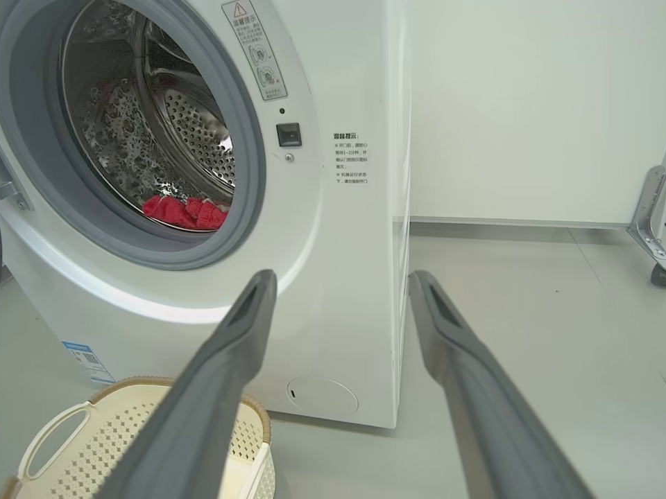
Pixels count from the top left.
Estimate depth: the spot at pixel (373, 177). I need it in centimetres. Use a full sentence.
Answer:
The distance between the lens and the spot at pixel (373, 177) is 29.3 centimetres.
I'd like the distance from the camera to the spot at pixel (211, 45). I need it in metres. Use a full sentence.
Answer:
The estimated depth of the spot at pixel (211, 45) from the camera is 0.274 metres.
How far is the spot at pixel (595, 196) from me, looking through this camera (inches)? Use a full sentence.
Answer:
In camera coordinates, the spot at pixel (595, 196) has a depth of 31.7 inches.
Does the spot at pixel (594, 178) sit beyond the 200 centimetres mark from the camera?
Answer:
No.
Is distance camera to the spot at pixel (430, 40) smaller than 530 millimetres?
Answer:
No.
